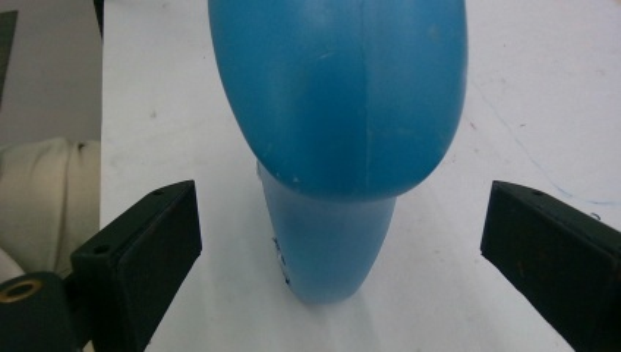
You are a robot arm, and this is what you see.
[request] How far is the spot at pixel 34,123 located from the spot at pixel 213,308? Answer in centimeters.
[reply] 131.0 centimetres.
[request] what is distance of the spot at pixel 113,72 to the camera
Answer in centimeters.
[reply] 27.7 centimetres.
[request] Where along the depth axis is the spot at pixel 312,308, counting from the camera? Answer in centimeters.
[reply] 18.1 centimetres.
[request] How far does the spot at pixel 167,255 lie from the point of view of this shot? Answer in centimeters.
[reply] 7.6 centimetres.
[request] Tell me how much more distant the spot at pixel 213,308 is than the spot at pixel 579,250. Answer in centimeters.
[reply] 11.4 centimetres.
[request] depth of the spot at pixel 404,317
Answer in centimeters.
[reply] 17.8 centimetres.
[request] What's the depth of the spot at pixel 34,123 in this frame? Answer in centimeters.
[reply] 109.6 centimetres.
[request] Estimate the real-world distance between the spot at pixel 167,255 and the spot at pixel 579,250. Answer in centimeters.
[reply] 9.2 centimetres.
